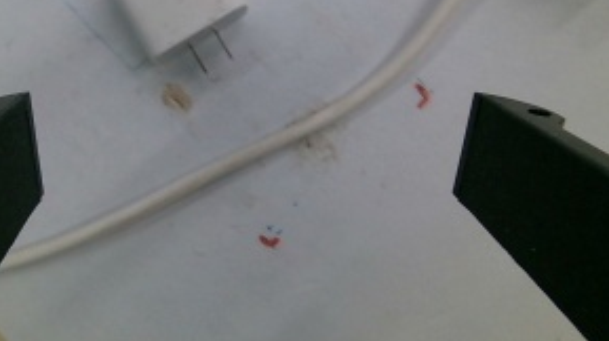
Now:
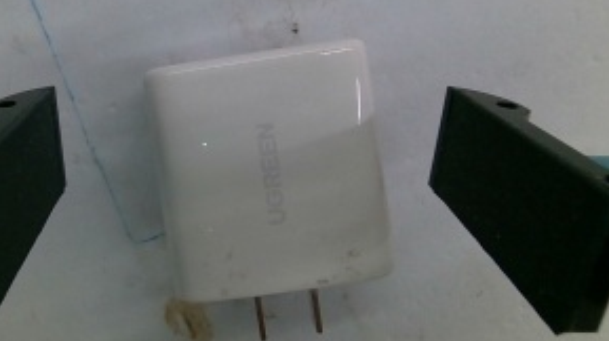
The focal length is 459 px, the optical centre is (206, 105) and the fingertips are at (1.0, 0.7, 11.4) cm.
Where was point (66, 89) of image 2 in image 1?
[68, 6]
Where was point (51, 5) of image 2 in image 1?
out of view
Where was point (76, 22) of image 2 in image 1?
out of view
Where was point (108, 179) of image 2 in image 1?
[106, 42]
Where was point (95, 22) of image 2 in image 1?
out of view
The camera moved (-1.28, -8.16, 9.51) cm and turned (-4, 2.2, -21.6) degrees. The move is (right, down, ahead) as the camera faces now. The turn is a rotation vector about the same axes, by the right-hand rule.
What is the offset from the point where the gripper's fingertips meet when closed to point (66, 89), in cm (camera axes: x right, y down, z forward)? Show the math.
Same point in image 1: (68, 6)
Lens distortion: small
Corrected for the turn = (68, 6) rotated by (4, -2.2, 21.6) degrees = (100, -78)
Shift in y = -78 − 89 = -167 px
Pixels from centre = -78 − 105 = -183 px
Depth = (focal length × move down − pixels from centre × move ahead) / shift = (459 × (-8.16) − (-183) × 9.51) / (-167) = (-3745.44 − (-1740.33)) / (-167) = -2005.11 / (-167) = 12.0 cm
Right of the camera = (x − centre x) × depth / focal length = (66 − 206) × 12.0 / 459 = -3.7 cm
Down from the camera = (y − centre y) × depth / focal length = (89 − 105) × 12.0 / 459 = -0.4 cm
From the fingertips = (right, down, depth) − fingertips = (-3.7, -0.4, 12.0) − (1.0, 0.7, 11.4) = (-4.7, -1.1, 0.6) cm
Between the fingers? maybe
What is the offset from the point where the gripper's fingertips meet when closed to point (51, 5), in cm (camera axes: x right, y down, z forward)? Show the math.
Same point in image 1: out of view, so can't triangulate
Depth ≈ 12.0 cm
Right of the camera = (x − centre x) × depth / focal length = (51 − 206) × 12.0 / 459 = -4.1 cm
Down from the camera = (y − centre y) × depth / focal length = (5 − 105) × 12.0 / 459 = -2.6 cm
From the fingertips = (right, down, depth) − fingertips = (-4.1, -2.6, 12.0) − (1.0, 0.7, 11.4) = (-5.1, -3.3, 0.6) cm
Between the fingers? no
